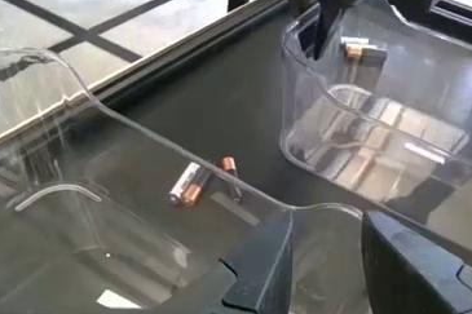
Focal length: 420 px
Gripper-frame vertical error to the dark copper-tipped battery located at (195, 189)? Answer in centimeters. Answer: 8.0 cm down
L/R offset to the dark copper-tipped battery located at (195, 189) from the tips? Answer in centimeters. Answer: 8.5 cm to the left
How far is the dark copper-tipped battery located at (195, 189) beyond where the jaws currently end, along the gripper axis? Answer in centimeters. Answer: About 20.8 cm
